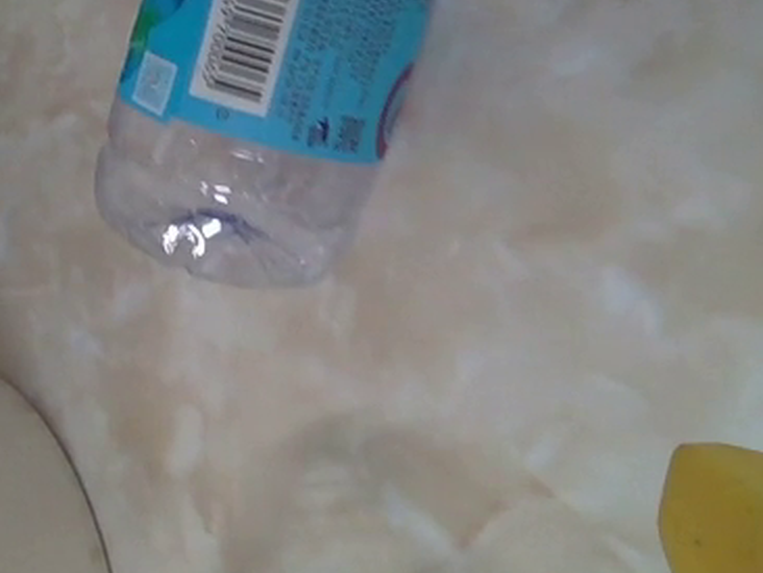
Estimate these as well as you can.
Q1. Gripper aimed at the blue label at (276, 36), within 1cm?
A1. no

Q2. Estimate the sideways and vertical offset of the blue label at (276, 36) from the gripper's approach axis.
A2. 0.3cm to the left, 2.2cm up

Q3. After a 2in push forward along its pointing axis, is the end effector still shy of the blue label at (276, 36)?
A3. yes

